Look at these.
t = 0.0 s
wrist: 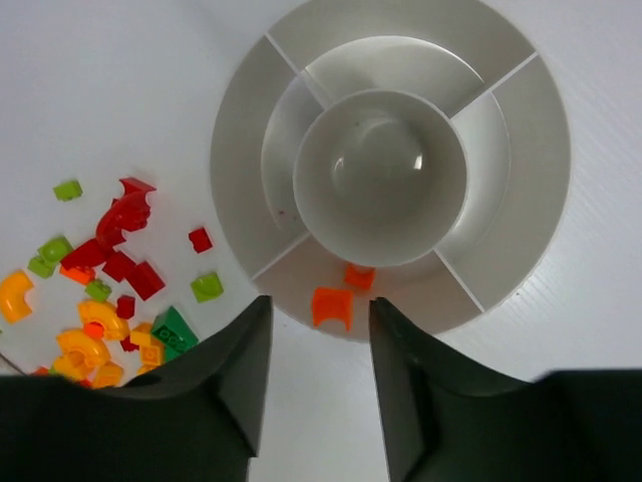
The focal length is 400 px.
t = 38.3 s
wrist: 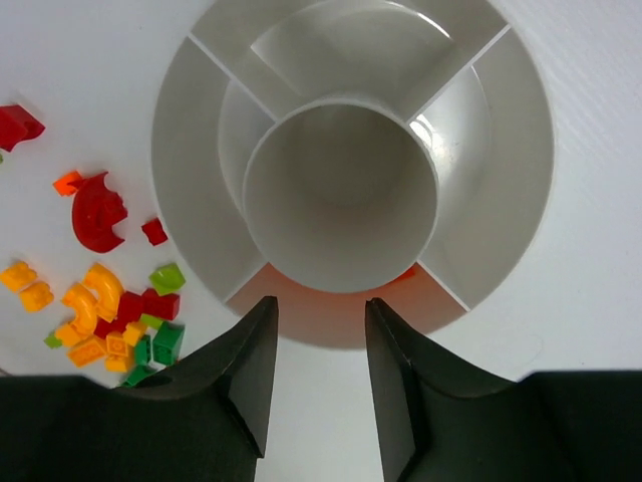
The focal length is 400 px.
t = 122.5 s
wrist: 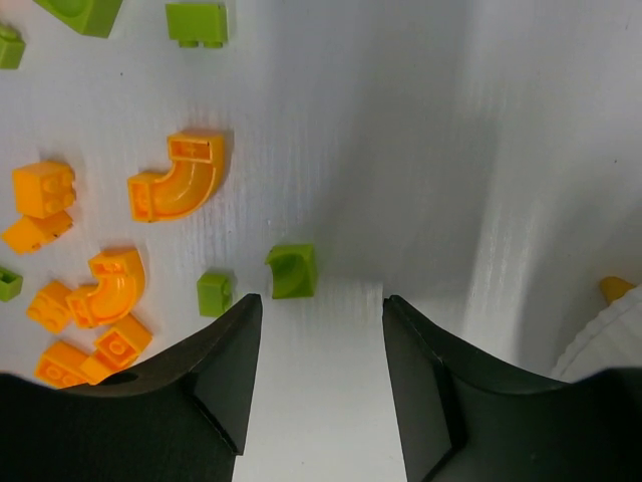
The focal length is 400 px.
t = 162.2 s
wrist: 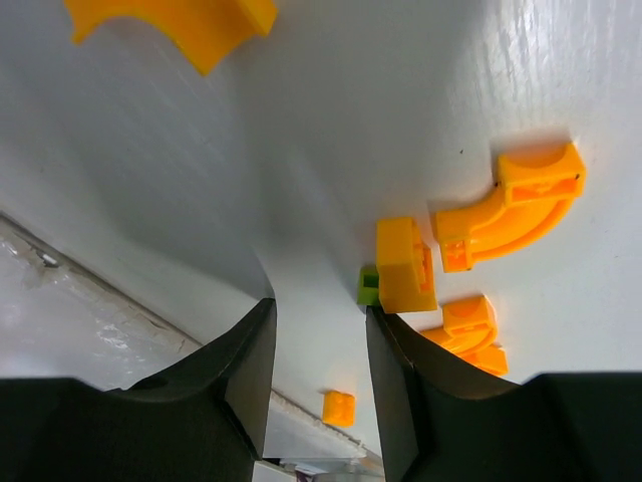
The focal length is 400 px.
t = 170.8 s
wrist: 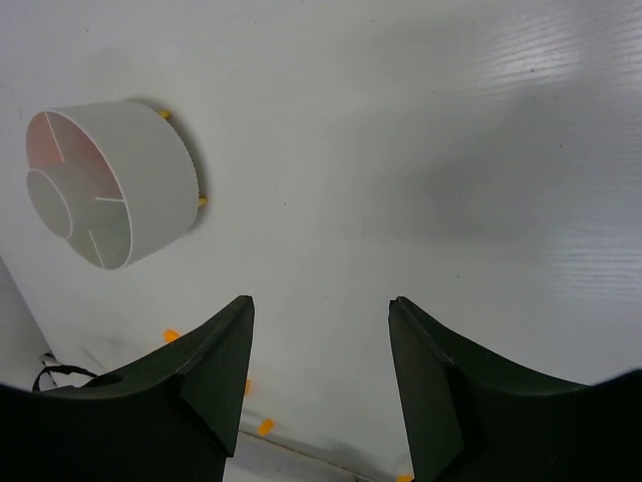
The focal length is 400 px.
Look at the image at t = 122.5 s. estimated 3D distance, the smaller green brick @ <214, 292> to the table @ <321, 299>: 0.042 meters
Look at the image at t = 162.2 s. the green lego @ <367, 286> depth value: 0.131 meters
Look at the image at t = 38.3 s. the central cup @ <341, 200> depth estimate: 0.218 meters
